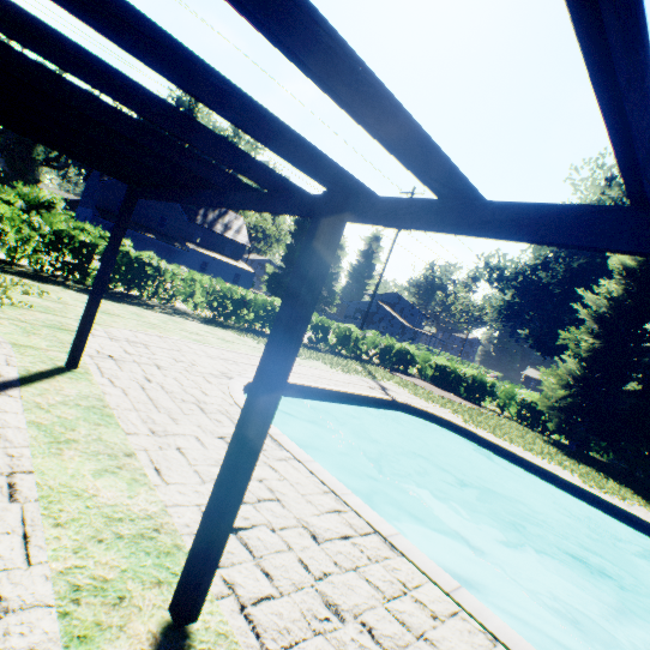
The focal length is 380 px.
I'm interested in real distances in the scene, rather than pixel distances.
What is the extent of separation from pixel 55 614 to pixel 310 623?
1.75m

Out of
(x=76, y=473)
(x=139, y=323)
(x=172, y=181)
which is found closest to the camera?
(x=76, y=473)

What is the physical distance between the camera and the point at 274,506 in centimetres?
438

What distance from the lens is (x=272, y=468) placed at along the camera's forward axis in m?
5.29

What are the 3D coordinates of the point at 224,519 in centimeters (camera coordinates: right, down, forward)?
(-67, 129, 255)

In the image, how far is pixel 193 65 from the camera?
5.67 feet

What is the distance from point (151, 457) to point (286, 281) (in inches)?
1803

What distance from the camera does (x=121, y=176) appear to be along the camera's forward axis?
576cm

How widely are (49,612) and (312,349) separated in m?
17.6

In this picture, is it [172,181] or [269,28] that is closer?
[269,28]

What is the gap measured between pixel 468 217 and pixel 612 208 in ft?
1.79

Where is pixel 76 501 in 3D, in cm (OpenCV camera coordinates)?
(-215, 152, 328)

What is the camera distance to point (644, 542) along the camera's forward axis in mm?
10466

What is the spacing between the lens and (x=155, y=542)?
125 inches

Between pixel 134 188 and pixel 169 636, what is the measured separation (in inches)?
222

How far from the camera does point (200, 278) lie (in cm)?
1605

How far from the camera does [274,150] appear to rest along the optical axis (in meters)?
2.11

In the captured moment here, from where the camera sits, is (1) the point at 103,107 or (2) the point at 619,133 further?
(1) the point at 103,107

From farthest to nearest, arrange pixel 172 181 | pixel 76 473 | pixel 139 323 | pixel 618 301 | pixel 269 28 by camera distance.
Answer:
1. pixel 618 301
2. pixel 139 323
3. pixel 172 181
4. pixel 76 473
5. pixel 269 28

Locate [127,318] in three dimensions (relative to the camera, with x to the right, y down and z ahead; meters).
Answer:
(-5.80, -0.21, 11.11)

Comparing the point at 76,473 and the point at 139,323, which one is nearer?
the point at 76,473

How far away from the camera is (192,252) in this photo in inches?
1860

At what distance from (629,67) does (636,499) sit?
16.2 metres
